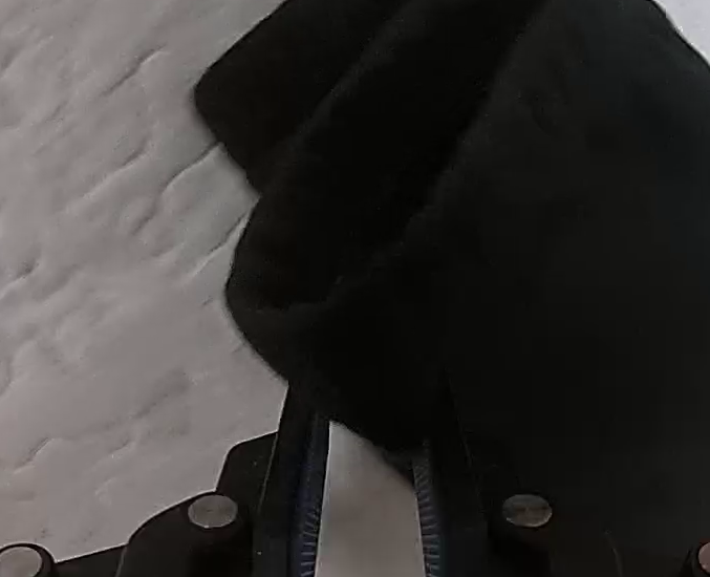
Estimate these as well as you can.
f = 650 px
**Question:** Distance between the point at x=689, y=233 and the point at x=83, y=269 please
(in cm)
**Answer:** About 14.3 cm.

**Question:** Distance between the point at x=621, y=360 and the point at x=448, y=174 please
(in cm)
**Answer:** About 6.7 cm.

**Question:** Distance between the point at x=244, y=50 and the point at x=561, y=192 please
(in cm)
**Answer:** About 6.9 cm.

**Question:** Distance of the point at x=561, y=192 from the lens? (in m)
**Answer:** About 0.126 m.

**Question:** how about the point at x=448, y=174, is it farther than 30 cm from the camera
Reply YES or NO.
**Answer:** NO.

